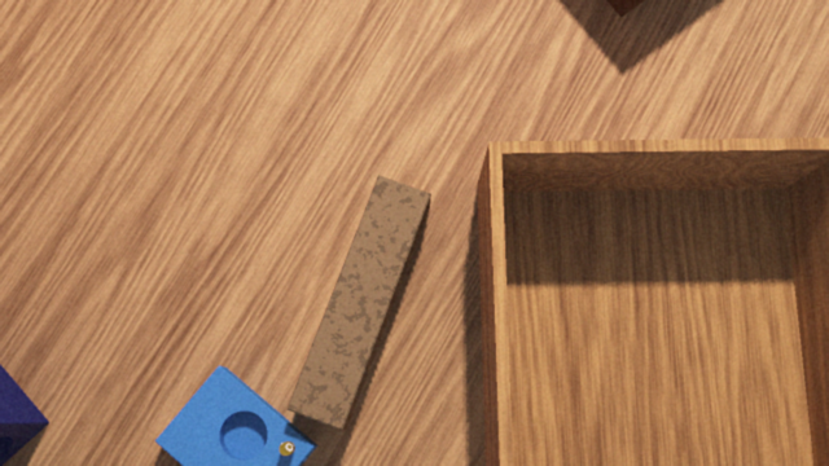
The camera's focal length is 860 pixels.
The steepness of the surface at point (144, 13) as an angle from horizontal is 0 deg.
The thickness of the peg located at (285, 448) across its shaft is 0.007 meters.
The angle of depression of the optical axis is 78 deg.
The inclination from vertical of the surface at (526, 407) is 90 deg.
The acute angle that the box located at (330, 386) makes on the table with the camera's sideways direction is 70 deg.
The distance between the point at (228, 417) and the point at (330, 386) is 0.056 meters.
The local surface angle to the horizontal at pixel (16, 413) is 90 deg.
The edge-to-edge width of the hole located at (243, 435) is 0.024 meters.
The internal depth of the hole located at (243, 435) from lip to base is 0.010 meters.
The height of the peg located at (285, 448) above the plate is 0.010 meters.
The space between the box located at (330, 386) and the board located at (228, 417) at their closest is 0.006 meters.
